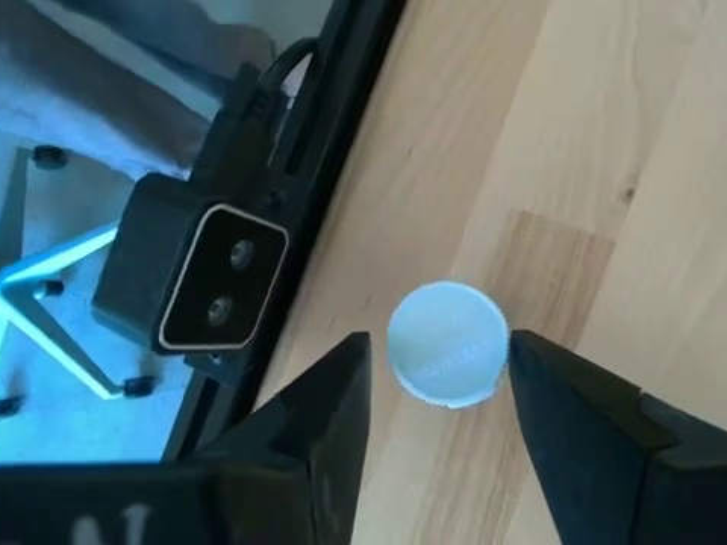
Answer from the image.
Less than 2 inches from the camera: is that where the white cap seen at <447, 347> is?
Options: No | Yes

No

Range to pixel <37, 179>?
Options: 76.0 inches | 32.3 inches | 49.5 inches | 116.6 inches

49.5 inches

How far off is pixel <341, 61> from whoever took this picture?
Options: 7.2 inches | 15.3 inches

7.2 inches

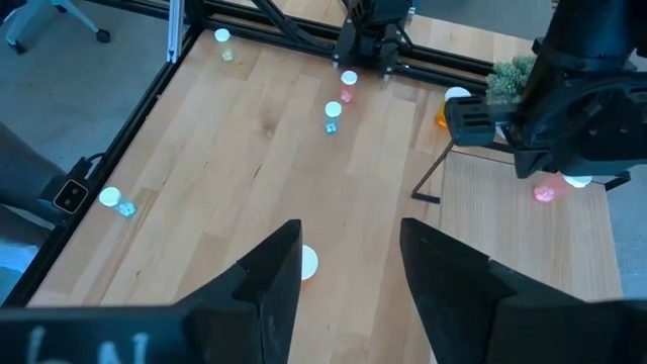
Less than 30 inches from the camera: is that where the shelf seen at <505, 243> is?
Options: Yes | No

Yes

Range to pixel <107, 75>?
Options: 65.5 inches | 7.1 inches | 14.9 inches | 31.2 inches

65.5 inches

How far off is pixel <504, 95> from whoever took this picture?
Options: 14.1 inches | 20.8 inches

20.8 inches

